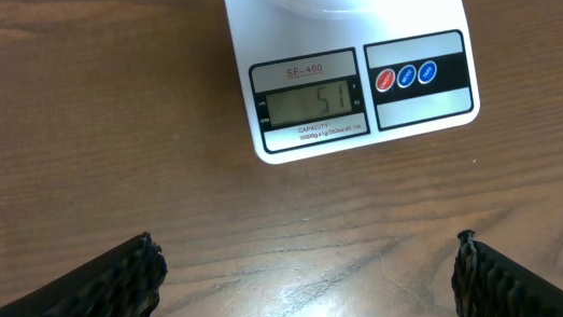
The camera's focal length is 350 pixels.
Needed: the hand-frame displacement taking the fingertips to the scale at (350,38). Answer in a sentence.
Head 2.5 centimeters right, 3.2 centimeters up and 15.3 centimeters forward.
